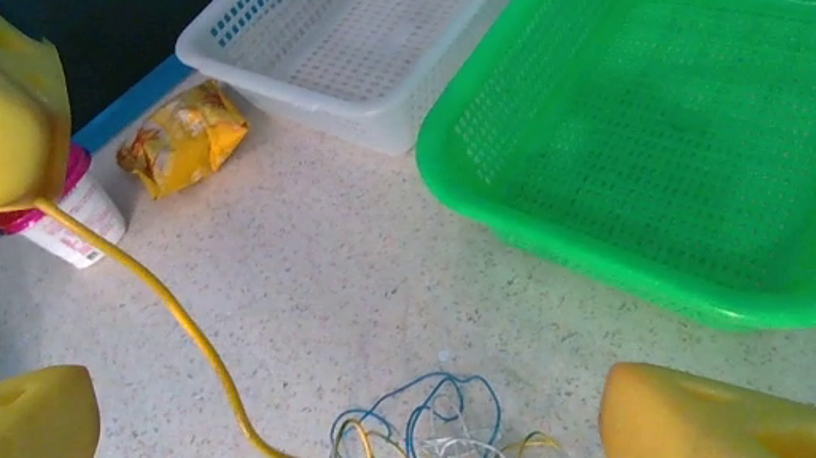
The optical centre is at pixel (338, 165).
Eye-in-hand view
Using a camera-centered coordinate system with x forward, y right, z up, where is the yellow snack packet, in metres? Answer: (0.592, -0.137, 0.030)
